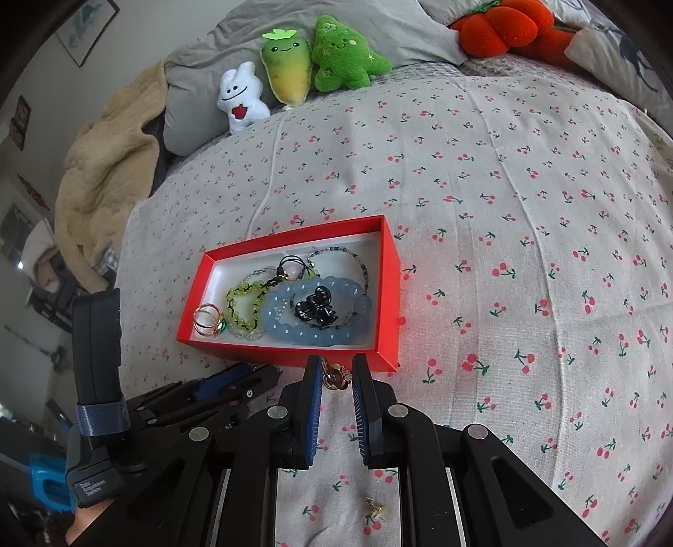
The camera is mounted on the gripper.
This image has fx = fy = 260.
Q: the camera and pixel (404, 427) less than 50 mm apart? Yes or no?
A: No.
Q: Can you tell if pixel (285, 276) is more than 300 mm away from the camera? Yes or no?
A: No.
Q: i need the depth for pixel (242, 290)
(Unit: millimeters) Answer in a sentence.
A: The distance from the camera to pixel (242, 290) is 210 mm.
